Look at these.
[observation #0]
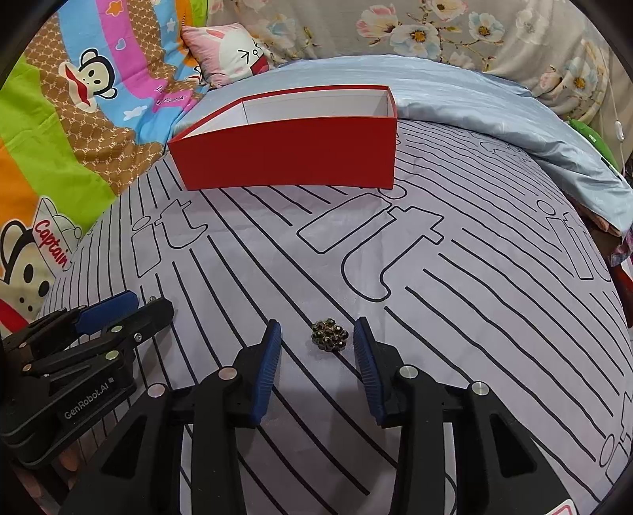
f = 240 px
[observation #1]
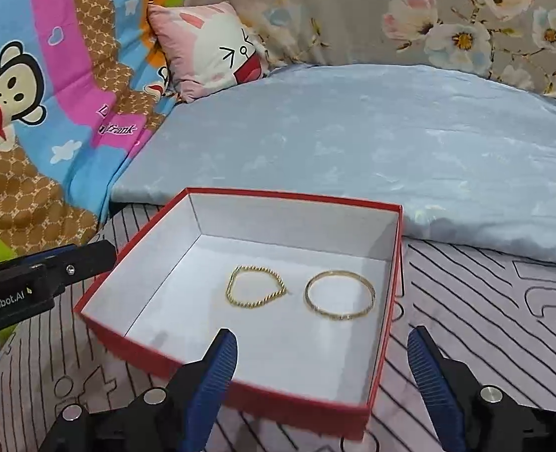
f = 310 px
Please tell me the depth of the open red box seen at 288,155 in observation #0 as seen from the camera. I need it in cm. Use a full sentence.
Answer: Measured from the camera, the open red box seen at 288,155 in observation #0 is 19.3 centimeters away.
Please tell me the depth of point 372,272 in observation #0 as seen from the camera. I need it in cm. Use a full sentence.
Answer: Along the camera's viewing axis, point 372,272 in observation #0 is 14.8 centimeters out.
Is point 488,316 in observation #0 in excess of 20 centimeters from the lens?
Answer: no
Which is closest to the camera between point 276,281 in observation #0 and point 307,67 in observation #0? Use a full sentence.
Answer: Of the two, point 276,281 in observation #0 and point 307,67 in observation #0, the one nearest the camera is point 276,281 in observation #0.
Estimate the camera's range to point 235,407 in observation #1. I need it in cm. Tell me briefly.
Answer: The scene depth at point 235,407 in observation #1 is 18.3 centimeters.
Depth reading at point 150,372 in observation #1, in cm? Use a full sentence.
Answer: Relative to the camera, point 150,372 in observation #1 sits at a depth of 21.3 centimeters.
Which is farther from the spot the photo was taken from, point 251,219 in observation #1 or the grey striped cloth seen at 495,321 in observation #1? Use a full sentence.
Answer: Between point 251,219 in observation #1 and the grey striped cloth seen at 495,321 in observation #1, the object deeper in the scene is point 251,219 in observation #1.
